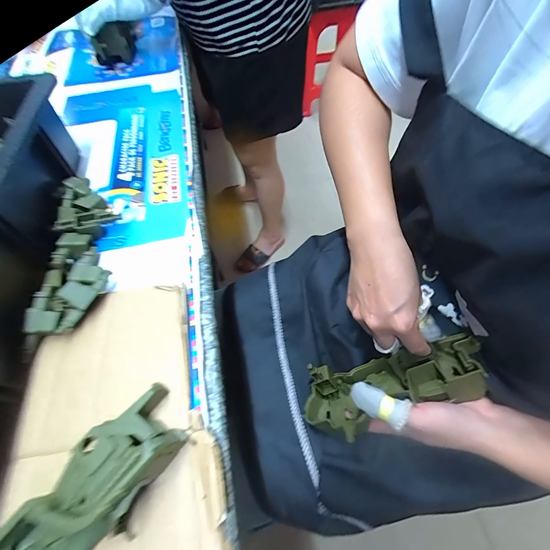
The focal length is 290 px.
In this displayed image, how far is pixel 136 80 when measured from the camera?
478mm

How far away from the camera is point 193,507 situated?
0.636ft

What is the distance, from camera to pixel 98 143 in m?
0.45

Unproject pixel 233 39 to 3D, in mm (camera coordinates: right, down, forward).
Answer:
(-74, -420, 510)

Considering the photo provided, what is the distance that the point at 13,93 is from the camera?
0.32 metres

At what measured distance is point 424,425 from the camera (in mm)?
250

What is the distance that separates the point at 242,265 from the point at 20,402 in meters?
0.89

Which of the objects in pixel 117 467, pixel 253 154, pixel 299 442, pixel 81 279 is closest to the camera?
pixel 117 467

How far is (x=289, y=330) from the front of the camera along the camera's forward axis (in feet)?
1.31

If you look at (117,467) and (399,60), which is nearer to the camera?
(117,467)

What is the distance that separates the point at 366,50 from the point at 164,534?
405 mm

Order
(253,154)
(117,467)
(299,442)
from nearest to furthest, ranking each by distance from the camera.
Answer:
(117,467) < (299,442) < (253,154)

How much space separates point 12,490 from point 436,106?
42.2cm

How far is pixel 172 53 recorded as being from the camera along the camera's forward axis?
0.55 m

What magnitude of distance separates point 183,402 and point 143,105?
1.483ft

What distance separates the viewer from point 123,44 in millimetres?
479

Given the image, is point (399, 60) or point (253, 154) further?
point (253, 154)

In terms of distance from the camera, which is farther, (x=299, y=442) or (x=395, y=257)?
(x=299, y=442)

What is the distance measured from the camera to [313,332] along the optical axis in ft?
1.28

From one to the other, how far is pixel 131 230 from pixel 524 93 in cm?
35.5

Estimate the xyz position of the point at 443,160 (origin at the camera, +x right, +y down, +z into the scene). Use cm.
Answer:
(12.6, -8.6, 21.4)

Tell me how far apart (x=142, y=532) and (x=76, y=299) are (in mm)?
184

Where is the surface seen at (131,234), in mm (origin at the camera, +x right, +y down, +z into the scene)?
(-163, -46, 323)
